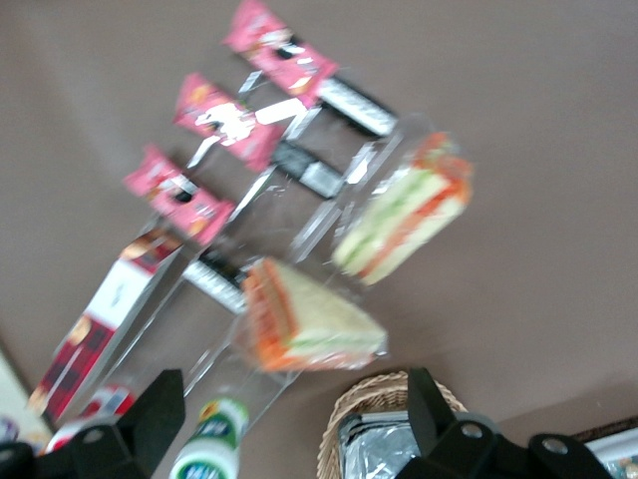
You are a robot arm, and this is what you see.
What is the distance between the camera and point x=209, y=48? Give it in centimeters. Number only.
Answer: 47.0
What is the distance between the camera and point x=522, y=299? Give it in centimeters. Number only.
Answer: 54.3
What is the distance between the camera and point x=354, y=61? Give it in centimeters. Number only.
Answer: 47.5
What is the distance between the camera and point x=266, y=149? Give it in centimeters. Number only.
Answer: 43.9
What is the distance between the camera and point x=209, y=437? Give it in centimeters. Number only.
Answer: 34.0
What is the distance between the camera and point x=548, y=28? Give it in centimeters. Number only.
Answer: 47.1
